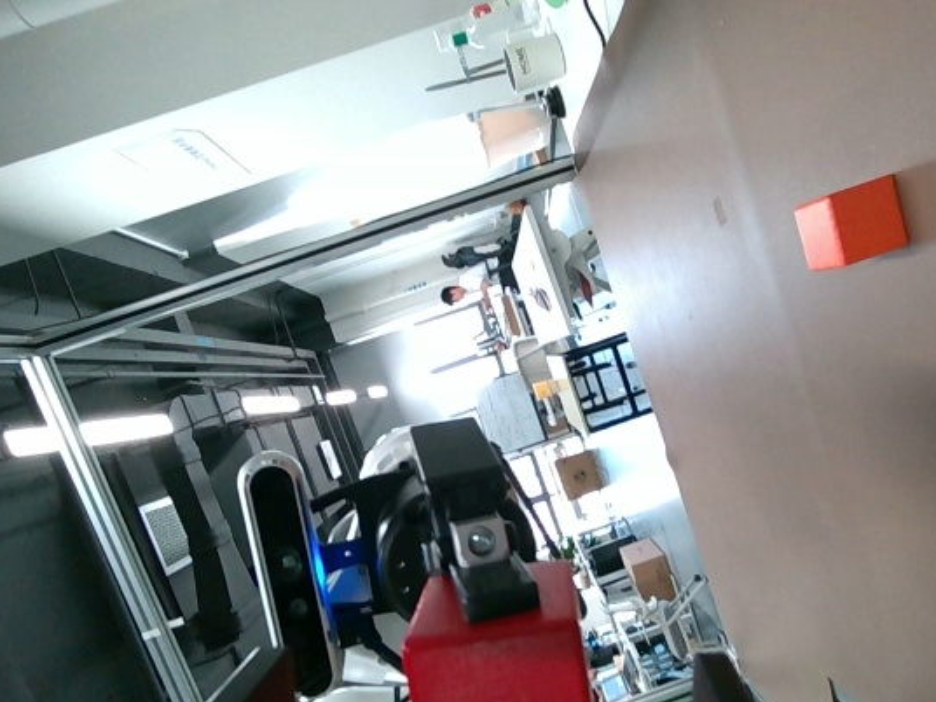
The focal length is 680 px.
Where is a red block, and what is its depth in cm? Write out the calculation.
Location: (851, 226)
Edge pixels: (842, 191), (863, 260)
Size in pixels = √((863 − 842)² + (260 − 191)²) = 72 px
Real size ≈ 4.9 cm
Distance from the camera = focal length × real size / size in pixels = 680 × 4.9 / 72 = 46.3 cm
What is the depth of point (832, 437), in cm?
68.1
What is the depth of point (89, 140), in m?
2.575
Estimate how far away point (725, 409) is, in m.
0.990
